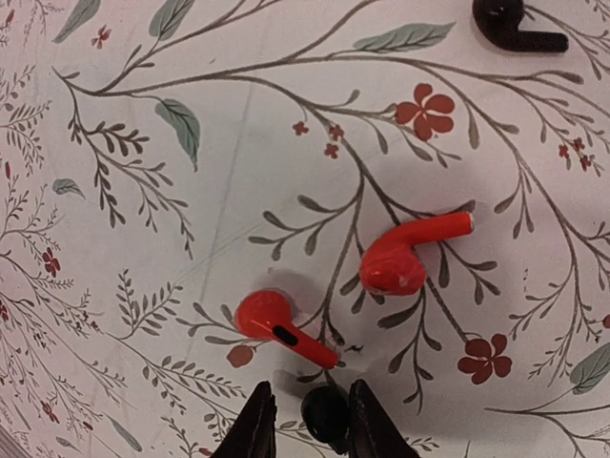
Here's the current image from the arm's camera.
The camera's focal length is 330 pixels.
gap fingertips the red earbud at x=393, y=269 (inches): 2.0
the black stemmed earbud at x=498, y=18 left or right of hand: right
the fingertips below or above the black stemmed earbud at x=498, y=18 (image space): below
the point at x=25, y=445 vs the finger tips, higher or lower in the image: lower
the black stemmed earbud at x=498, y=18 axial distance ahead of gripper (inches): 0.6
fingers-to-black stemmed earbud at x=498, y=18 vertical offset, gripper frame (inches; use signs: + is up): +4.3
